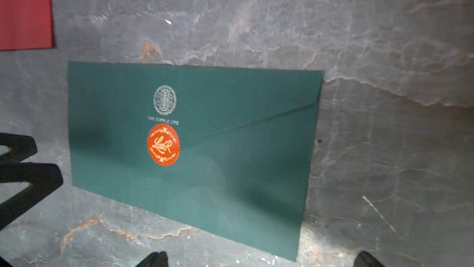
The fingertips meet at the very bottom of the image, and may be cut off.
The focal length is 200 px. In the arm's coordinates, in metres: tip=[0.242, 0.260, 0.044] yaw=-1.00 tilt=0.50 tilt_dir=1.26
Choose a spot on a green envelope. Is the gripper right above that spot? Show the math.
Green envelope: pixel (239, 118)
Going straight down, the gripper lands at: (278, 228)
Error right in the image ≈ -0.028 m
Error up in the image ≈ 0.068 m
Image right, in the arm's axes = (cos(yaw), sin(yaw)) = (cos(-1.00), sin(-1.00)) = (0.540, -0.841)
Image up, in the arm's axes = (-sin(yaw), cos(yaw)) = (0.841, 0.540)
Move = error right * image right + error up * image up = -0.028 * (0.540, -0.841) + 0.068 * (0.841, 0.540) = (0.042, 0.060) m
New position = tip + move = (0.242, 0.260) + (0.042, 0.060) = (0.284, 0.320) m
Length of the move = sqrt(0.042^2 + 0.060^2) = 0.073 m
Lined up (within 0.02 m)? 0.073 >= 0.02, so no
